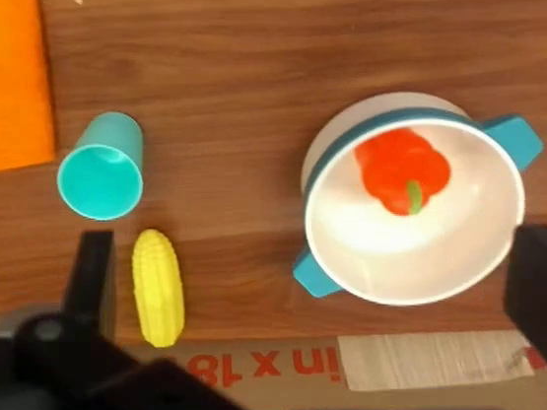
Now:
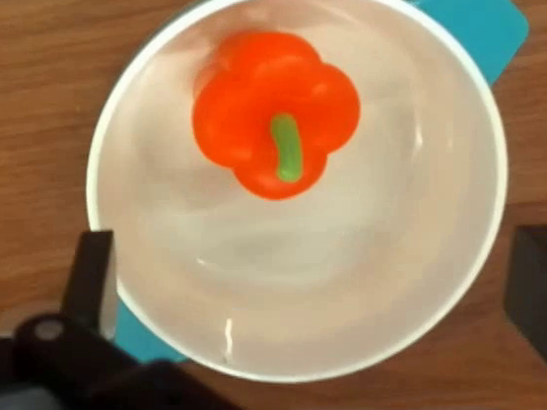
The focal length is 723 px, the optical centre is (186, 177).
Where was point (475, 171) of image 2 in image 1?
[507, 213]
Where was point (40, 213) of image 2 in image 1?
[253, 202]
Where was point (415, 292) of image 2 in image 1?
[466, 267]
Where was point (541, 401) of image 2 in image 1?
hidden
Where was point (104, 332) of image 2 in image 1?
on the gripper
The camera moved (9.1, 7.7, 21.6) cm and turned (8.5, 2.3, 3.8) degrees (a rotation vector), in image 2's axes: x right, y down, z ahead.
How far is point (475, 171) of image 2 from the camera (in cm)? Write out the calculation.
Same point in image 1: (507, 213)
Lens distortion: small
Corrected for the turn = (507, 213) rotated by (-8.5, -2.3, -3.8) degrees = (483, 300)
Shift in y = 300 − 171 = 129 px
Pixels from centre = 300 − 177 = 123 px
Depth = (focal length × move down − pixels from centre × move ahead) / shift = (723 × 7.7 − 123 × 21.6) / 129 = (5567.1 − 2656.8) / 129 = 2910.3 / 129 = 22.6 cm
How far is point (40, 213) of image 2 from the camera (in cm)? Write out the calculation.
Same point in image 1: (253, 202)
Lens distortion: small
Corrected for the turn = (253, 202) rotated by (-8.5, -2.3, -3.8) degrees = (230, 307)
Shift in x = 230 − 40 = 190 px
Pixels from centre = 230 − 186 = 44 px
Depth = (focal length × move right − pixels from centre × move ahead) / shift = (723 × 9.1 − 44 × 21.6) / 190 = (6579.3 − 950.4) / 190 = 5628.9 / 190 = 29.6 cm
